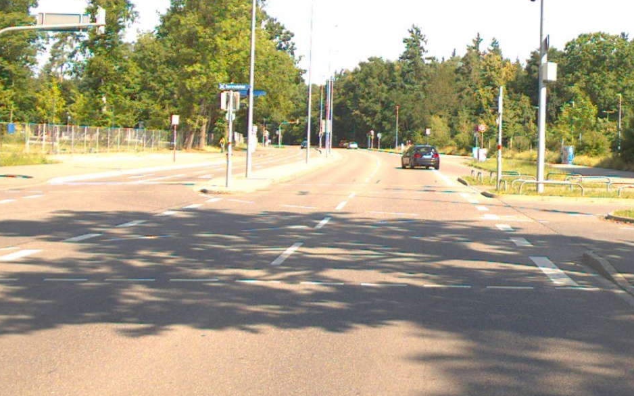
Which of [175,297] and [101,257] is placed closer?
[175,297]

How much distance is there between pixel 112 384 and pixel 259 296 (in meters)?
3.87

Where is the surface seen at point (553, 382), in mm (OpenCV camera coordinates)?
(1525, 1142, 6978)

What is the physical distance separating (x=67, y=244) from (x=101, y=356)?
882cm

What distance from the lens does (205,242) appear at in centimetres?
1679

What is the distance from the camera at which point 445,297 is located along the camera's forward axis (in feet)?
36.0

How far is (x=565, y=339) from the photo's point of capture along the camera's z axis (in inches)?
336

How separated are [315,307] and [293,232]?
8469 millimetres

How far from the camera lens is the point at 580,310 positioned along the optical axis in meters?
10.00

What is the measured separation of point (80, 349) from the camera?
27.1ft

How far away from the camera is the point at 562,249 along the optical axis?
16018 mm

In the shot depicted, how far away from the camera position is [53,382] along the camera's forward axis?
23.7 feet

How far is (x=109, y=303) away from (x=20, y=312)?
0.81 m

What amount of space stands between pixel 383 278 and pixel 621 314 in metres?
3.33

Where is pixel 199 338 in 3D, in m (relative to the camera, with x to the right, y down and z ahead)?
(-0.89, 1.02, 8.58)

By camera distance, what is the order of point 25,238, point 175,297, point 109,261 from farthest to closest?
point 25,238, point 109,261, point 175,297

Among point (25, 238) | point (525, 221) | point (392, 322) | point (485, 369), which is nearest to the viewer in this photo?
point (485, 369)

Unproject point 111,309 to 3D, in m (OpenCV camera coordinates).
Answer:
(-1.85, 0.96, 10.30)

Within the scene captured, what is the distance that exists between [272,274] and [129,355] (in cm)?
470

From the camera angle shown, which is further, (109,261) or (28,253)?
(28,253)

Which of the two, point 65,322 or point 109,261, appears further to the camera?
point 109,261

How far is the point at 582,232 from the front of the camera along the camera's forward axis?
19138mm

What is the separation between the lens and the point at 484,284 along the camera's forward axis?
1201 cm
